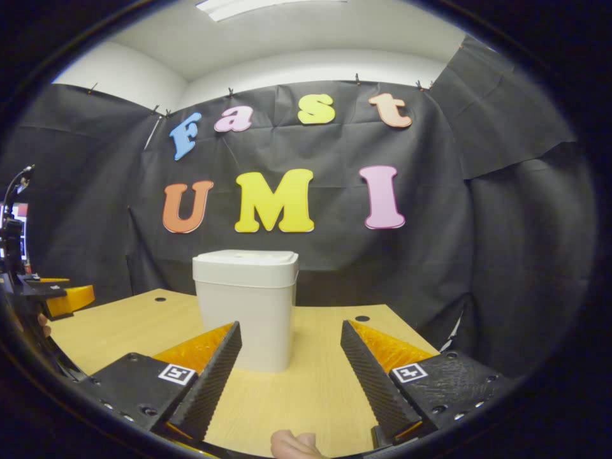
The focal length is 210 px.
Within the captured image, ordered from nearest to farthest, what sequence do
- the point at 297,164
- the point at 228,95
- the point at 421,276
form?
the point at 421,276, the point at 297,164, the point at 228,95

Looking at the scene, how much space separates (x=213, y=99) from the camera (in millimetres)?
967

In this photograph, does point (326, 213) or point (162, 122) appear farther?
point (162, 122)

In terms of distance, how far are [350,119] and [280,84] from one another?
535 mm

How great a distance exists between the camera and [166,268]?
2.811ft

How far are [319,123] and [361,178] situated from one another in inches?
15.06

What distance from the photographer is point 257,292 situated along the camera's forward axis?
1.055 feet

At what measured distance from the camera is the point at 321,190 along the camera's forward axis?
82.7 cm

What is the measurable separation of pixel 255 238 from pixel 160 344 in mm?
604

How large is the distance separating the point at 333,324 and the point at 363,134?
2.907ft

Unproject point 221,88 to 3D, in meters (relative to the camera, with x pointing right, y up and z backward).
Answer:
(-0.598, 1.203, -1.063)

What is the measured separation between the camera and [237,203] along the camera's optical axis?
870mm

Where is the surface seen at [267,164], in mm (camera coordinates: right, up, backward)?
(-171, 338, -872)

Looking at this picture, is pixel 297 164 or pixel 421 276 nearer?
pixel 421 276

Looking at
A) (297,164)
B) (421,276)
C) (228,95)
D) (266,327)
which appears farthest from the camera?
(228,95)

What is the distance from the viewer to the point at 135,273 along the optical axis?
851mm

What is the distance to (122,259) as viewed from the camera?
0.80m

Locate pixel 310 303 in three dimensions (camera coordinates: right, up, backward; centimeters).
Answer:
(2.3, -34.4, -79.3)

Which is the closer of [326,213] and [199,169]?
[326,213]

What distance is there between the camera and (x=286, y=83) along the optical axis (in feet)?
3.09

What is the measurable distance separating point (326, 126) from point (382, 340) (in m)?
0.98

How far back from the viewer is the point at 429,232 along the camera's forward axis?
2.370 ft

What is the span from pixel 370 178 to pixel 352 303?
0.59m
